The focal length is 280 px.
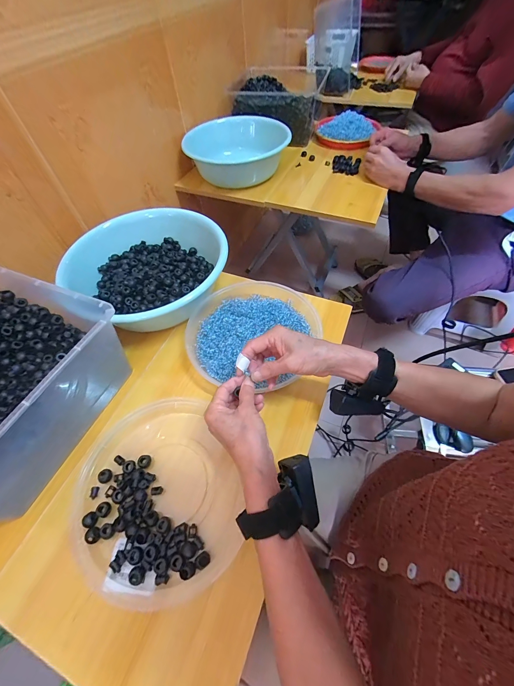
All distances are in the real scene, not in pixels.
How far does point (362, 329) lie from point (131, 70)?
3.292ft

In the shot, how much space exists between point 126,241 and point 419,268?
2.432 feet

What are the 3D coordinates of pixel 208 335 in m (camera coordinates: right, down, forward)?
(-0.086, -0.013, 0.492)

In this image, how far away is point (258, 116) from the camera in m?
0.80

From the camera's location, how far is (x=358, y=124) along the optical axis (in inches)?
34.20

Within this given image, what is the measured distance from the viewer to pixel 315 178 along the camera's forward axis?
0.82 m

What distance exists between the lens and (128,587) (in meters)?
0.31

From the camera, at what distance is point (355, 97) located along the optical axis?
110.1cm

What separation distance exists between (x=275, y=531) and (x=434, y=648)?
123mm

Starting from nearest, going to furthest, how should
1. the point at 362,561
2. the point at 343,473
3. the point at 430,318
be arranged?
the point at 362,561 < the point at 343,473 < the point at 430,318

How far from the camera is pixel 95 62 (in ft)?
1.74

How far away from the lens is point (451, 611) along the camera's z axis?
177 mm

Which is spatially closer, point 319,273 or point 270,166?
point 270,166

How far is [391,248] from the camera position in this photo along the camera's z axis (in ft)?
3.65

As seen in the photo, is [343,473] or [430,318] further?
[430,318]

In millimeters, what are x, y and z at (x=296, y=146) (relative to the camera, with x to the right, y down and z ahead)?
(126, -625, 885)

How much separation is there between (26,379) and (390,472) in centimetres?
55.4

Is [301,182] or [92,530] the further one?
[301,182]

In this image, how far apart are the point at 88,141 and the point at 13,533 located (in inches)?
27.33

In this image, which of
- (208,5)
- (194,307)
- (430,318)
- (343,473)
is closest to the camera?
(343,473)

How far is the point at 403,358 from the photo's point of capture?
1.11m

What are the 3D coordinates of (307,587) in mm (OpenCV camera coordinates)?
(42, 202, 230)

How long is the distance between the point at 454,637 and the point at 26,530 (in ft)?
1.59
